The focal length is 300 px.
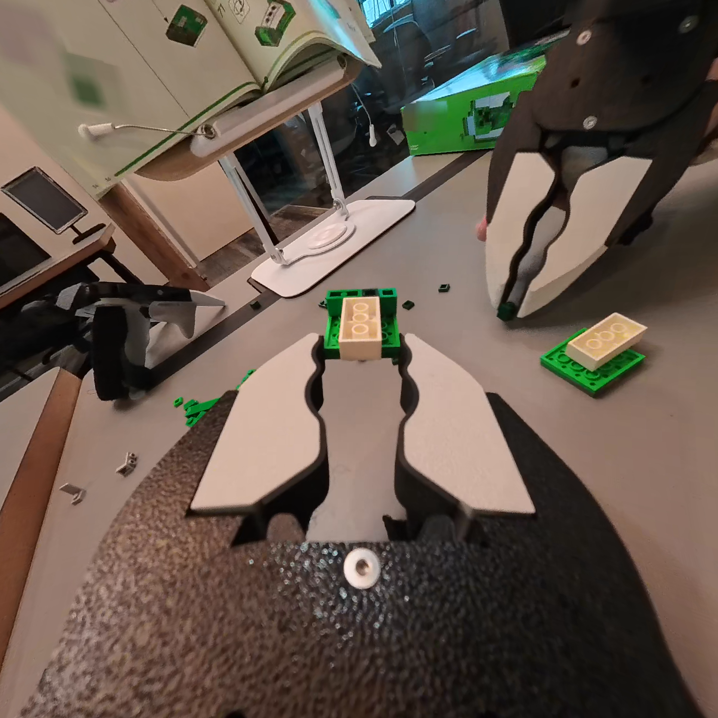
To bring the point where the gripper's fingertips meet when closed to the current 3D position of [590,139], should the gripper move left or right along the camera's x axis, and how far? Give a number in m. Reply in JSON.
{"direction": "right", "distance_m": 0.125}

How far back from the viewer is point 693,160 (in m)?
0.182

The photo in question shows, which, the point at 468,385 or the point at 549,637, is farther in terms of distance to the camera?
the point at 468,385

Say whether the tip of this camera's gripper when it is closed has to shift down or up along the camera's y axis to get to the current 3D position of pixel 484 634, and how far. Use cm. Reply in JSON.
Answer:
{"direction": "down", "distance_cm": 4.8}

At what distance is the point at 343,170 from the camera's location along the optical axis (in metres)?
2.885

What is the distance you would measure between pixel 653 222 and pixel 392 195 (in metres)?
0.343

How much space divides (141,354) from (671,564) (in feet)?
1.491

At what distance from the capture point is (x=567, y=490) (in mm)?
66

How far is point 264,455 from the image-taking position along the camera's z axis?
7.3cm

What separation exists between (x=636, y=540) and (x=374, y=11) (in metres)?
6.232

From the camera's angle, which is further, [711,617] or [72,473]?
[72,473]

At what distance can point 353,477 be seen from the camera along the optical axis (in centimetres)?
17.4

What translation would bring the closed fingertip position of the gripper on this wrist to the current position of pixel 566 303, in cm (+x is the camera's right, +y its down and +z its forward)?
(13.8, -2.8, 5.7)

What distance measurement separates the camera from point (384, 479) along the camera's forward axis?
166 mm

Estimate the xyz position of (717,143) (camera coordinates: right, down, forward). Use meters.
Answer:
(0.200, -0.120, 0.168)

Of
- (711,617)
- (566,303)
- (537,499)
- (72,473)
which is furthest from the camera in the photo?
(72,473)

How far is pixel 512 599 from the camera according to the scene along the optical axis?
0.152 feet

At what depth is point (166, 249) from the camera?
2.039 meters

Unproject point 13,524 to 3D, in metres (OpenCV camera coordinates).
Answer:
(-0.265, 0.127, 0.231)

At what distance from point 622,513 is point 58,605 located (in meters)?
0.315

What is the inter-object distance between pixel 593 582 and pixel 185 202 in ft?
12.982

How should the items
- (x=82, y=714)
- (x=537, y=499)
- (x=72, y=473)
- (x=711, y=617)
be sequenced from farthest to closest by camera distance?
(x=72, y=473), (x=711, y=617), (x=537, y=499), (x=82, y=714)

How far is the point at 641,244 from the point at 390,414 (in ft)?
0.699

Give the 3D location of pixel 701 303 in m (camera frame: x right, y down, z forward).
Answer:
(0.189, -0.031, 0.166)

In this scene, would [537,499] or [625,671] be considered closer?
[625,671]

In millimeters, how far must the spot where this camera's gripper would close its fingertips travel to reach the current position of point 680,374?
156

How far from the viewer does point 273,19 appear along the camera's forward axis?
10.41 inches
